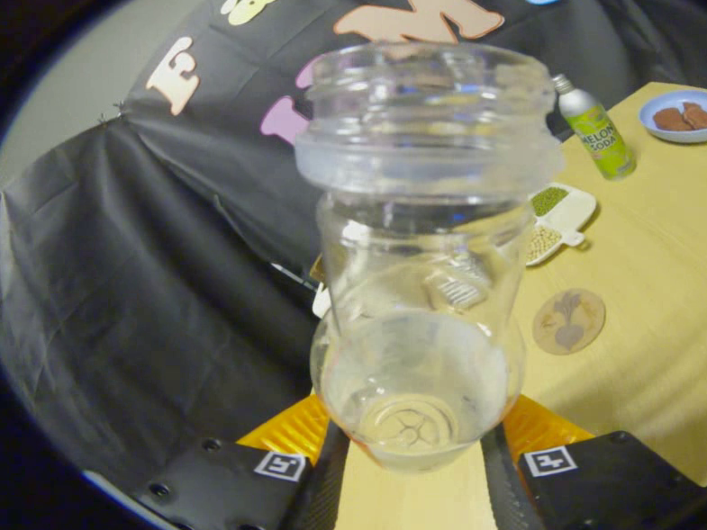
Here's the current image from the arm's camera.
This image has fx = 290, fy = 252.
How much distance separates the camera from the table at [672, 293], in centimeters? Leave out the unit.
15.2

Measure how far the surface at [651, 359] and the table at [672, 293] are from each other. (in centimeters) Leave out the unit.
8.2

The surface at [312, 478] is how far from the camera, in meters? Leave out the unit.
0.067

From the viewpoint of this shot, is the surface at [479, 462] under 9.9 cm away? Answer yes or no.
no

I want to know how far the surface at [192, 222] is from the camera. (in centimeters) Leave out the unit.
79.5

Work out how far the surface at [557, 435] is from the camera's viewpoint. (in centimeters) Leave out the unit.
6.8

